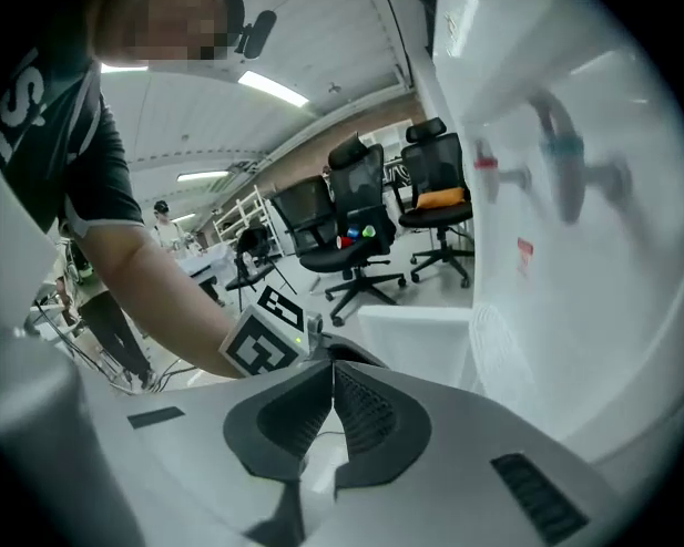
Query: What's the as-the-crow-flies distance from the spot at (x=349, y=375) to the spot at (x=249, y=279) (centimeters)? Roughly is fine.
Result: approx 137 centimeters
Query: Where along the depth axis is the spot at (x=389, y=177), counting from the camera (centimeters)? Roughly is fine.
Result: 251 centimeters.
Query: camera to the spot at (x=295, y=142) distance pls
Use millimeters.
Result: Maybe 3000 millimeters.
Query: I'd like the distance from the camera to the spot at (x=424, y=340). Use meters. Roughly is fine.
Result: Its depth is about 0.38 meters.
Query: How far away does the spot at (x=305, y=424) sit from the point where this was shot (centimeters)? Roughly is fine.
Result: 7 centimeters or so.
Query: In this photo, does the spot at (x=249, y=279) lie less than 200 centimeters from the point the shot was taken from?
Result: yes
